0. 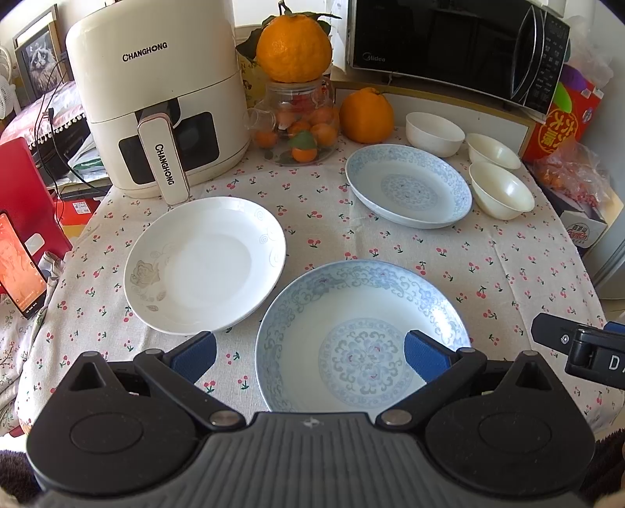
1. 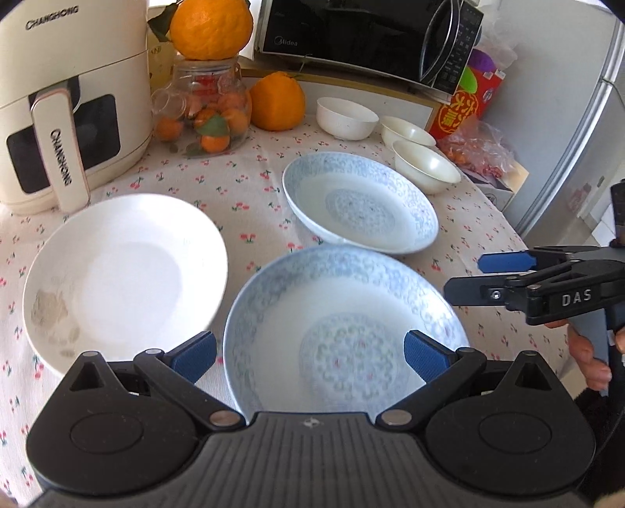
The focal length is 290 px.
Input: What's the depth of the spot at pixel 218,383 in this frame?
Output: 6.8 inches
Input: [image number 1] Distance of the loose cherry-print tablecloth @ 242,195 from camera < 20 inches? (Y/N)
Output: Y
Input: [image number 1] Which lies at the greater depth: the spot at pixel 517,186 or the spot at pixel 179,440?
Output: the spot at pixel 517,186
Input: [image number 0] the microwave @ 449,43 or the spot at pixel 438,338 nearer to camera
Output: the spot at pixel 438,338
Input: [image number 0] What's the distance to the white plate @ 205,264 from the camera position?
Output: 11.8 inches
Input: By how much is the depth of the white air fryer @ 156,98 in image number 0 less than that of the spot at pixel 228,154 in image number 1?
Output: 3.3 inches
